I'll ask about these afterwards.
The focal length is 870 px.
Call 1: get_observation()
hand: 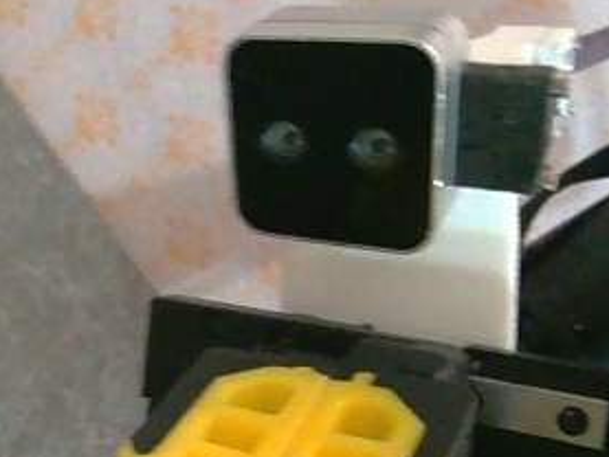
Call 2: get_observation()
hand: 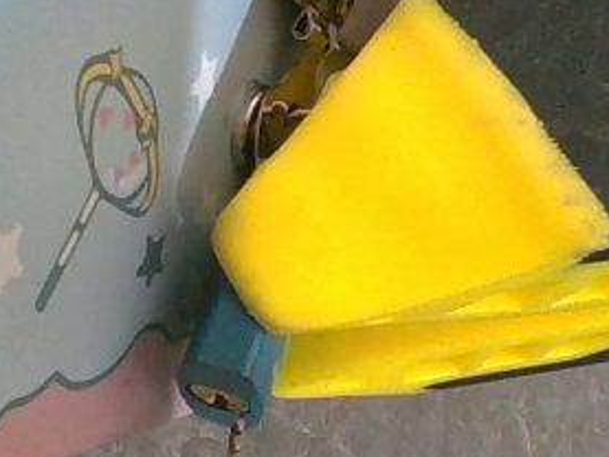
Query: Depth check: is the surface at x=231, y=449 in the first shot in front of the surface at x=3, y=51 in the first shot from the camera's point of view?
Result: Yes.
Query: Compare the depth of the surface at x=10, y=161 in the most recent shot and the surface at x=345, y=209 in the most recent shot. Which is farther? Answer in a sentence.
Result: The more distant is the surface at x=345, y=209 in the most recent shot.
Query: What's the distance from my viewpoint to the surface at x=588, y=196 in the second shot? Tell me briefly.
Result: 9.3 cm from the camera.
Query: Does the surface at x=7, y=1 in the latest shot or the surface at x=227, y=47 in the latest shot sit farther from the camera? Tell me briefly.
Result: The surface at x=227, y=47 in the latest shot, by depth.
